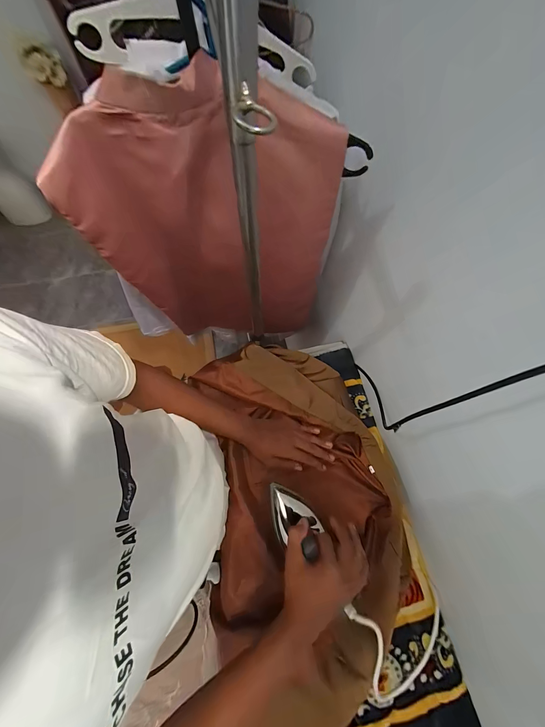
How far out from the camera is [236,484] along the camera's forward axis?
0.53 metres

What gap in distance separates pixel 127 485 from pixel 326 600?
12.94 inches

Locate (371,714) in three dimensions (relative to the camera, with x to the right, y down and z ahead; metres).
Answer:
(0.175, 0.619, 0.455)

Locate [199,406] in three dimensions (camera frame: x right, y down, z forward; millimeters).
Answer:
(-142, 83, 500)

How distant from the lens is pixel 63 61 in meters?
1.66

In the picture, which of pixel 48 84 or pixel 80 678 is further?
pixel 48 84

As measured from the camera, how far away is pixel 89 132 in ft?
1.13

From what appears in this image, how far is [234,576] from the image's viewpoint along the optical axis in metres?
0.52

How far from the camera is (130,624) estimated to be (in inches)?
8.22

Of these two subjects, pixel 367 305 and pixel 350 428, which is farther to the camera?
pixel 367 305

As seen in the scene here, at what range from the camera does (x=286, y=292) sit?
63.1 centimetres

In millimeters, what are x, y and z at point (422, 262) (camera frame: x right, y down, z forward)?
(442, -297, 761)

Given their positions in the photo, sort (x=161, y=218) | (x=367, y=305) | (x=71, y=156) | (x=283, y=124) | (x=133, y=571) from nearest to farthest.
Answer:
(x=133, y=571) → (x=283, y=124) → (x=71, y=156) → (x=161, y=218) → (x=367, y=305)

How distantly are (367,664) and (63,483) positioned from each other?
21.51 inches

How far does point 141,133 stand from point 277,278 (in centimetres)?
33.1

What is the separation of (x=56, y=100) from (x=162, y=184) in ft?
7.26

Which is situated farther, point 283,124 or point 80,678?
point 283,124

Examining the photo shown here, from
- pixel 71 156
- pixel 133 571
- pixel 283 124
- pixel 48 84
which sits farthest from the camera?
pixel 48 84

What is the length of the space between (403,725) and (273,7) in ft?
4.39

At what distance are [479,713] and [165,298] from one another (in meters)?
1.06

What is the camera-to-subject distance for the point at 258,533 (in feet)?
1.84

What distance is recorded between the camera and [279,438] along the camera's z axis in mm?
518

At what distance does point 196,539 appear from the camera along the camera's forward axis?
0.32 meters
